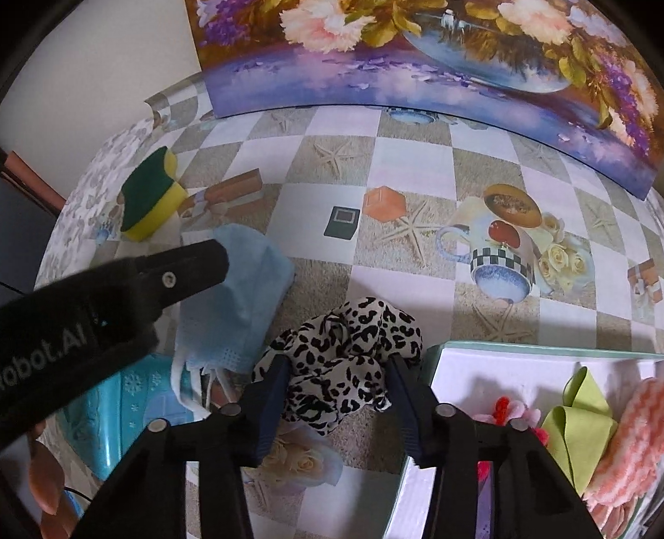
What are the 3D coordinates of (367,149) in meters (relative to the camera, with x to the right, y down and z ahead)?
(0.029, -0.102, 0.199)

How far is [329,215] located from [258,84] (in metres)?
0.19

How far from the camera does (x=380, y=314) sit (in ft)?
0.40

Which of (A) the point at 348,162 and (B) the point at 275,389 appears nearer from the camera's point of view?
(B) the point at 275,389

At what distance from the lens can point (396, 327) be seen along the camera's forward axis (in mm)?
119

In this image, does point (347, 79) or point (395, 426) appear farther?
point (347, 79)

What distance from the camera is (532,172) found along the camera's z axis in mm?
169

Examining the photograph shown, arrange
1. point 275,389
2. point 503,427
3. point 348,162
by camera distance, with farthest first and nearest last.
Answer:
point 348,162, point 275,389, point 503,427

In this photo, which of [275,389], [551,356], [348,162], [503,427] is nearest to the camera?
[503,427]

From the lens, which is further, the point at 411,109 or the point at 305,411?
the point at 411,109

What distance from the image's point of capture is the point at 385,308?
12.4 centimetres

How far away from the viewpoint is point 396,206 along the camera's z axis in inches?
6.81

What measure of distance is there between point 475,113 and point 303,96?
0.581ft

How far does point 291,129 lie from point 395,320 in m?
0.21

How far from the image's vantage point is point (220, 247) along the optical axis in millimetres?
100

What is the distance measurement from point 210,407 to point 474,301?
185mm

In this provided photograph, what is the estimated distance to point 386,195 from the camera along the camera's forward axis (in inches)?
7.00

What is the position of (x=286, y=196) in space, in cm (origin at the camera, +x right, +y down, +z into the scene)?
(-3.5, -5.7, 19.3)

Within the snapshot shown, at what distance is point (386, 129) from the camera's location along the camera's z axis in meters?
0.21

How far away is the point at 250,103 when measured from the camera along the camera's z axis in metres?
0.24

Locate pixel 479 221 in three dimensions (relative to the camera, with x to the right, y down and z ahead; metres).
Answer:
(0.103, -0.036, 0.159)

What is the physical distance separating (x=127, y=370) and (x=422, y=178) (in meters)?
0.22

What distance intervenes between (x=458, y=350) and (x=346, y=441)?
83mm
